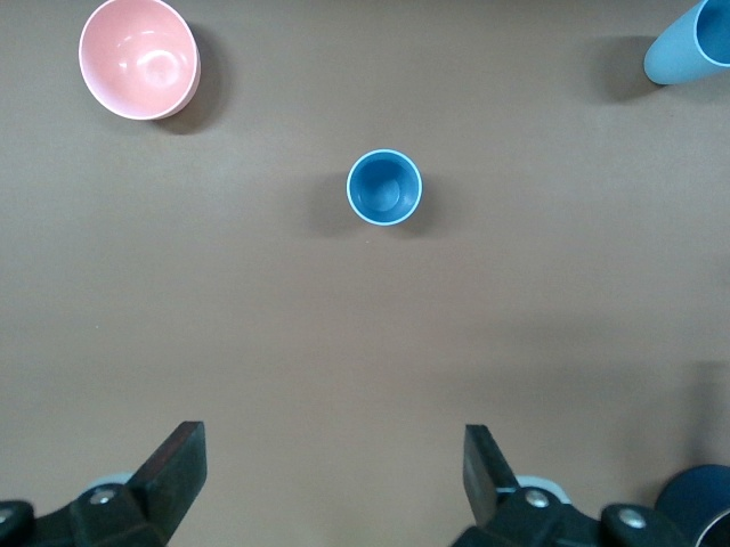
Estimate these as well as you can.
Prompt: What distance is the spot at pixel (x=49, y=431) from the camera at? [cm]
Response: around 62.0 cm

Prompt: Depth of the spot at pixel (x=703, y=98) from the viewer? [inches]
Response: around 21.4 in

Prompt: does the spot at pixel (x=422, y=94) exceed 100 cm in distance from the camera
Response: no

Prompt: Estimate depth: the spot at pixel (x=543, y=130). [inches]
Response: around 21.7 in

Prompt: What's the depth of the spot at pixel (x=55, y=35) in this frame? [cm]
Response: around 54.8 cm

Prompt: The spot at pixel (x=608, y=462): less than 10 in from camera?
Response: no

